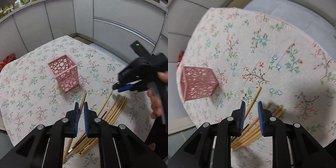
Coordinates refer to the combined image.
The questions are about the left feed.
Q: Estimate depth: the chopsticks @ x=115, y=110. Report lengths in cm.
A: 23.3cm, roughly.
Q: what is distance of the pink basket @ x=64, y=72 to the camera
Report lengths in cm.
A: Approximately 20.2cm.
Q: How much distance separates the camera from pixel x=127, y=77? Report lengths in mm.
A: About 156mm.
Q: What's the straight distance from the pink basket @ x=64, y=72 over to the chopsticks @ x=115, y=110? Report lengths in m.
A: Looks like 0.193m.
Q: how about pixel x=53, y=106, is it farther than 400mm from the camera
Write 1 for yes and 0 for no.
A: 0
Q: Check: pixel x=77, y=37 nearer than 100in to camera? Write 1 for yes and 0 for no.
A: 1
